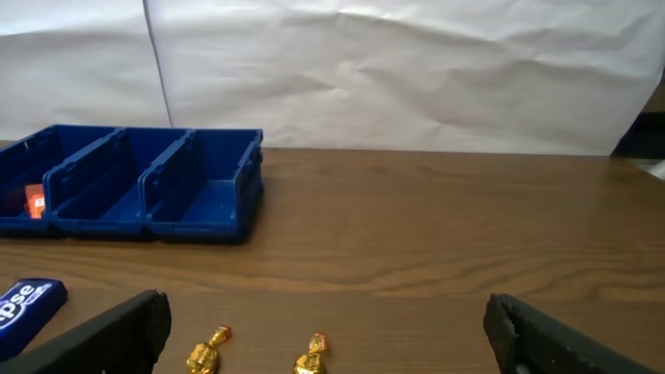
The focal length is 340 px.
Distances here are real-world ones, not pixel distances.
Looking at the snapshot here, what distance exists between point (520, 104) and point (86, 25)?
70.6cm

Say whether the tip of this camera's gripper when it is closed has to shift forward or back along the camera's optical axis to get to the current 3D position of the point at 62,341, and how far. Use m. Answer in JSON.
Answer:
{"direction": "back", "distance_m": 0.034}

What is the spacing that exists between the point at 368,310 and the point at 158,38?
0.507 m

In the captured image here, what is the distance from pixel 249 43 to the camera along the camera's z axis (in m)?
0.526

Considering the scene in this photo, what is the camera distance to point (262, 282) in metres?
0.335

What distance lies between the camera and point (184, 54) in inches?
21.11

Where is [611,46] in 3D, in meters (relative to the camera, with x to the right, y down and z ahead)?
(0.437, -0.224, 0.526)

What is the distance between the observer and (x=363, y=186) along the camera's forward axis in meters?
0.505

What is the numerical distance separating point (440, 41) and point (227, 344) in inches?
19.76

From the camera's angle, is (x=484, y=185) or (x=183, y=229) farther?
(x=484, y=185)

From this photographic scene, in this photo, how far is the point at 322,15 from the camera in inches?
19.90

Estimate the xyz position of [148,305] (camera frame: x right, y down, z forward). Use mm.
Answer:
(-47, 30, 87)

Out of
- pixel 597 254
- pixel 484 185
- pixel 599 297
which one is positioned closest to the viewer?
pixel 599 297

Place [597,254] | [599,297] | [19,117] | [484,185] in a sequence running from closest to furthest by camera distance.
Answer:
1. [599,297]
2. [597,254]
3. [484,185]
4. [19,117]

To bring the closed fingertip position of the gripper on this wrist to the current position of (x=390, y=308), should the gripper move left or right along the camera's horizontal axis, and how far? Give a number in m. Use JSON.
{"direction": "right", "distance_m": 0.054}

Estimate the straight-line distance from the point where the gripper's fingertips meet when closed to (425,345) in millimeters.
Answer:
216

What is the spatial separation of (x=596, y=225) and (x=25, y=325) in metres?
0.608

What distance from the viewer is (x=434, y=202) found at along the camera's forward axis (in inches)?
18.58

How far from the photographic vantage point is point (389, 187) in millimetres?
504

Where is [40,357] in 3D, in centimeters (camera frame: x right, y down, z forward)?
(-5.2, 3.0, 6.0)

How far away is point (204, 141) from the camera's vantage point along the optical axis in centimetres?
47.3

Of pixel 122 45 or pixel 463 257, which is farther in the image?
pixel 122 45

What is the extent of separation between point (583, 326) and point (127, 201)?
52.8 centimetres

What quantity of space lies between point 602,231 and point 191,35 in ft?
2.077

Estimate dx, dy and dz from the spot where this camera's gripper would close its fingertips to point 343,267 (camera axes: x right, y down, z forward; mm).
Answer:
(13, 50, 255)

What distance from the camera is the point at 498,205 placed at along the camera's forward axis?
0.468 meters

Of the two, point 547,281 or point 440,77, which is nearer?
point 547,281
